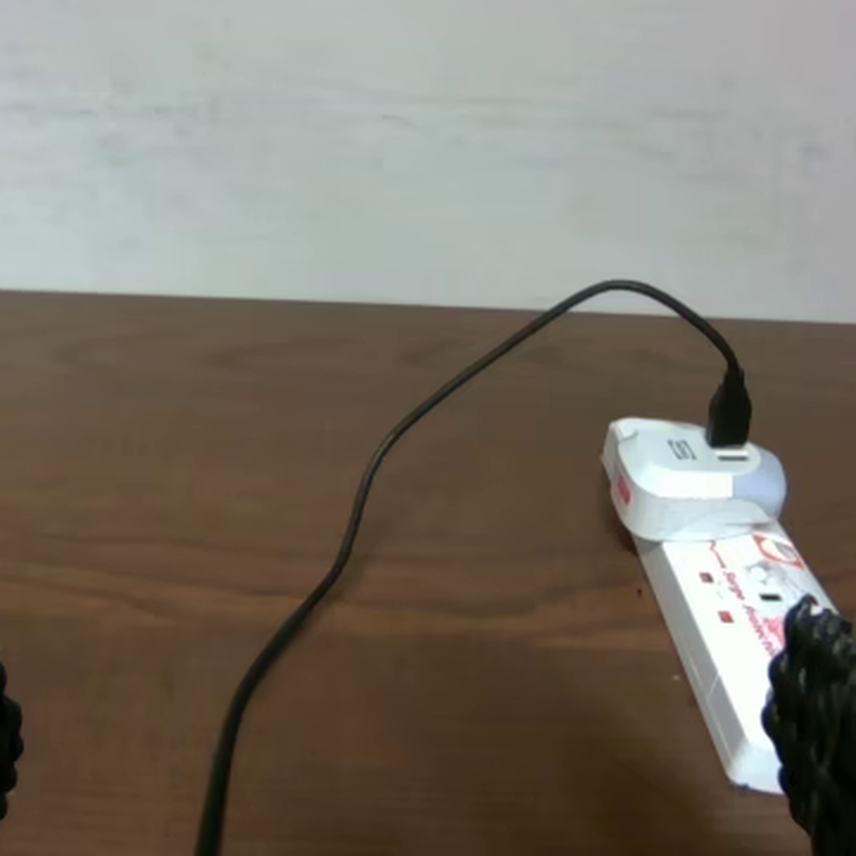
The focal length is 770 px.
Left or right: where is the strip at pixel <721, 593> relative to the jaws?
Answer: right
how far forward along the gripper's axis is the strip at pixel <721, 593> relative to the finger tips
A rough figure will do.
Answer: approximately 18 cm
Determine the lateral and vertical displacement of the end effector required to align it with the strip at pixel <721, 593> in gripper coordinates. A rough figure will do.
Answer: right by 14 cm / down by 12 cm
